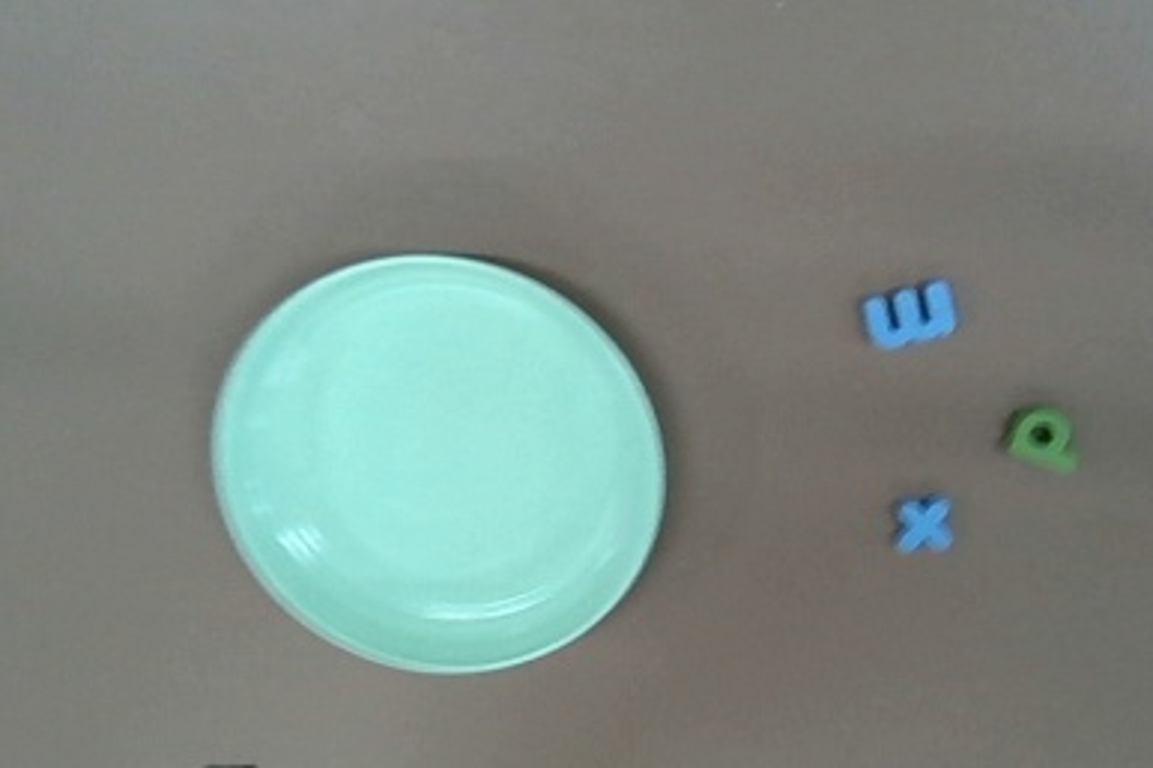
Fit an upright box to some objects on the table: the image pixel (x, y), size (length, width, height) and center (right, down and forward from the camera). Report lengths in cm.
mint green plate: [434, 464]; [19.8, 19.2, 2.2]; [-6.0, 4.0, 53.7] cm

